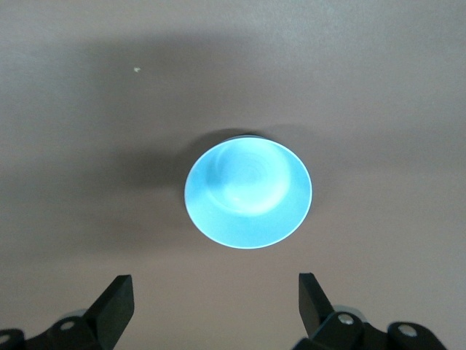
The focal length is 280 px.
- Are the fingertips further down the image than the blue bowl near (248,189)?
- Yes
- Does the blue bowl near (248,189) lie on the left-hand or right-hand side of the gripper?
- Right
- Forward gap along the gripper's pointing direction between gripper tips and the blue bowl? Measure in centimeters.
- 14.5 centimeters
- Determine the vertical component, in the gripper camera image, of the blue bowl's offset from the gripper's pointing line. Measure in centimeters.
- Up: 2.8 centimeters
